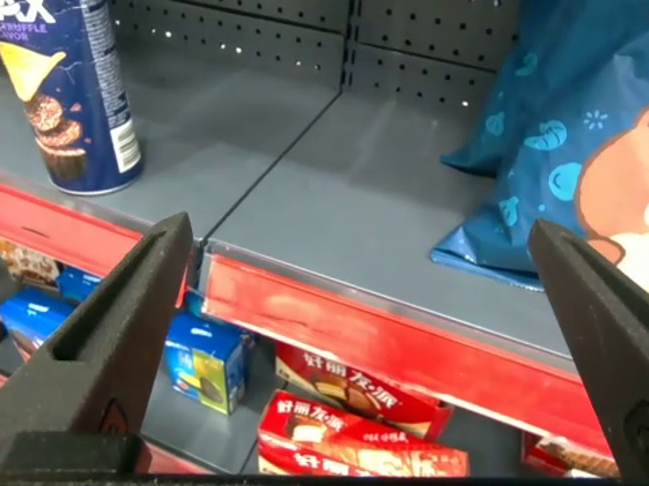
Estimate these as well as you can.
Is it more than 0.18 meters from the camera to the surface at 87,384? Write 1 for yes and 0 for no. 0
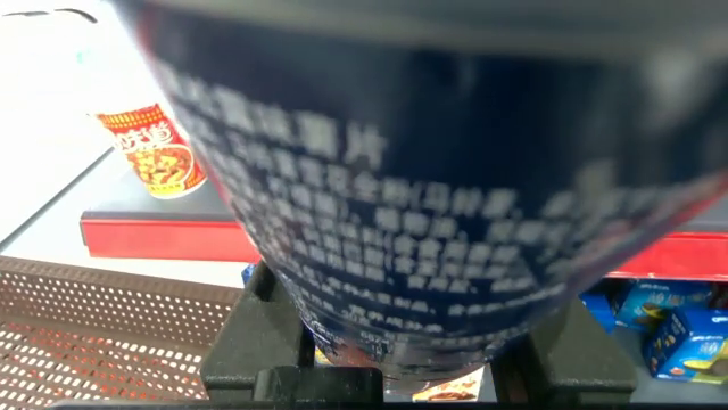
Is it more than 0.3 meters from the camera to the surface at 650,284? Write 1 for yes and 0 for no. 1
